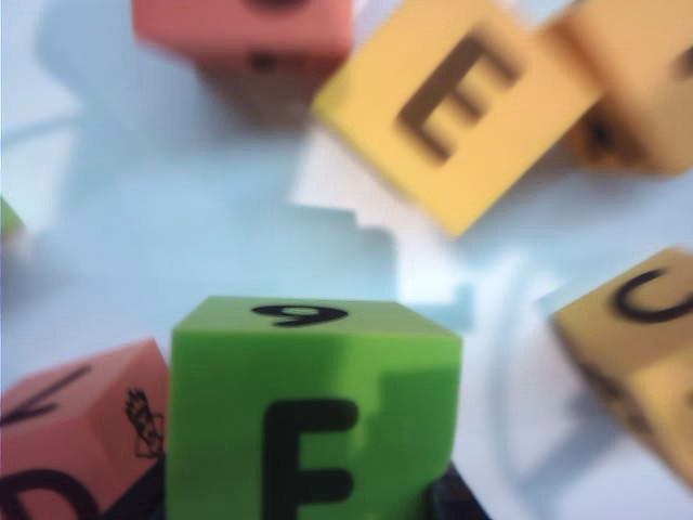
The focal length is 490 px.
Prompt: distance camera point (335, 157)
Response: 16.7 cm

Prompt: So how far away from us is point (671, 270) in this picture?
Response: 16.9 cm

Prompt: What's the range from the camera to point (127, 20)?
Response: 15.5 cm

